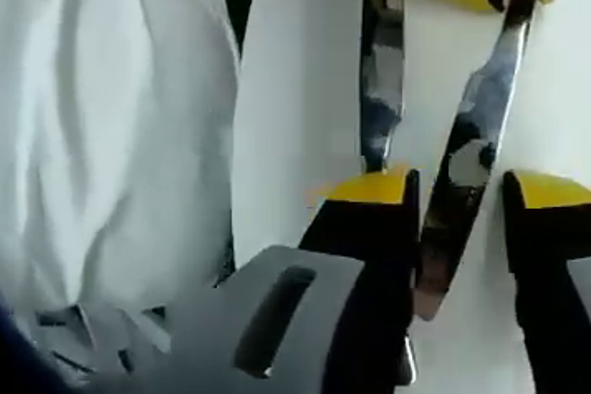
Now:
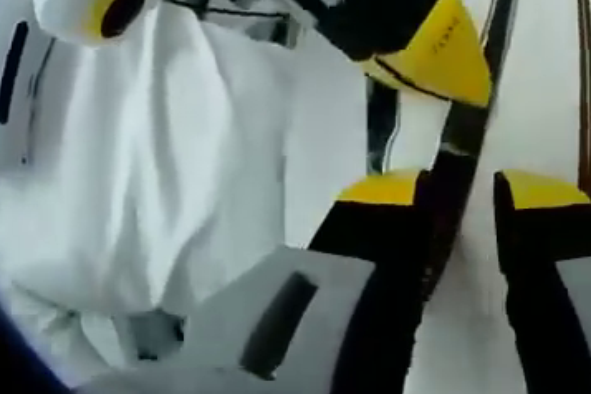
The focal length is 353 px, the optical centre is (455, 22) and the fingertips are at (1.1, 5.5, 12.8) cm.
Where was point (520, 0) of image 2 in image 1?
out of view
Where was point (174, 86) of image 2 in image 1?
[88, 22]
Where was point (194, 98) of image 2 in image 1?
[111, 40]
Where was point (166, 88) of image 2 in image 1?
[78, 23]
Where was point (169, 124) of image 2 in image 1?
[77, 71]
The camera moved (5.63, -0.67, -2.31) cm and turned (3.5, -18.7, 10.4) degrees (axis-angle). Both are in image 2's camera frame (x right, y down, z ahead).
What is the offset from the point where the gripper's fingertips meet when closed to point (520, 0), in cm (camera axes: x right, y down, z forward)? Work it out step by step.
Same point in image 1: out of view, so can't triangulate
Depth by eye ≈ 15.0 cm
Right of the camera = (x - centre x) · depth / focal length = (520 - 455) · 15.0 / 353 = 2.8 cm
Down from the camera = (y - centre y) · depth / focal length = (0 - 22) · 15.0 / 353 = -0.9 cm
Offset = (right, down, depth) - fingertips = (2.8, -0.9, 15.0) - (1.1, 5.5, 12.8) = (1.7, -6.4, 2.2) cm
Between the fingers? no
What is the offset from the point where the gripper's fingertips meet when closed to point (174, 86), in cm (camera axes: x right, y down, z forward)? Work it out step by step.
Same point in image 1: (88, 22)
Lens distortion: too large to triangulate
Depth by eye ≈ 22.0 cm
Right of the camera ≈ -23.5 cm
Down from the camera ≈ 5.4 cm
Offset = (right, down, depth) - fingertips = (-23.5, 5.4, 22.0) - (1.1, 5.5, 12.8) = (-24.6, -0.1, 9.2) cm
Between the fingers? no
